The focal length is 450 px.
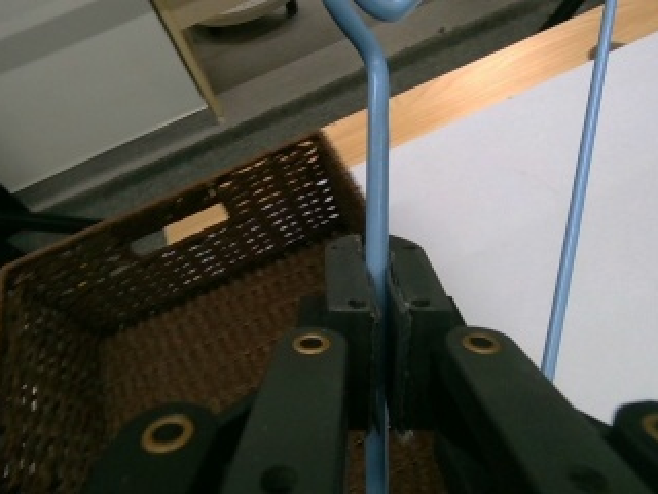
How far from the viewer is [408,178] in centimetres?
44.4

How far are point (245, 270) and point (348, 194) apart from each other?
0.144 m

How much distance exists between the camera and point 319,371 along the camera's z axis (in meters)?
0.067

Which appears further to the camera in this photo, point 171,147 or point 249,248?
point 171,147

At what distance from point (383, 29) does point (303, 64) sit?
303 millimetres

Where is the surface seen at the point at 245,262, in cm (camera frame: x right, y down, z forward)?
(-7.6, 1.4, 40.7)

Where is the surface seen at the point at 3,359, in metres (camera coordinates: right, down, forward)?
(-0.211, 0.072, 0.284)

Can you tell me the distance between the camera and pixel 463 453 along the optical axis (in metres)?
0.071

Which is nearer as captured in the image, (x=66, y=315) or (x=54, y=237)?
(x=66, y=315)

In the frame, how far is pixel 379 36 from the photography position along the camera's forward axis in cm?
153.1

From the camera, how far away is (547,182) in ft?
1.339

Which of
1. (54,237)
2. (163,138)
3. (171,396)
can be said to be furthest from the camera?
(163,138)

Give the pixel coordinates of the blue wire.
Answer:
(377, 175)

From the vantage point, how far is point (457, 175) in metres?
0.433

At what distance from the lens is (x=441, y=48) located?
1.440 metres

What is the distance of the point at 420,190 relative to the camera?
0.433m

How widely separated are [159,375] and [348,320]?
1.127ft

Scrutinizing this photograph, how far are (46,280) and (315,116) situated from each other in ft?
3.846
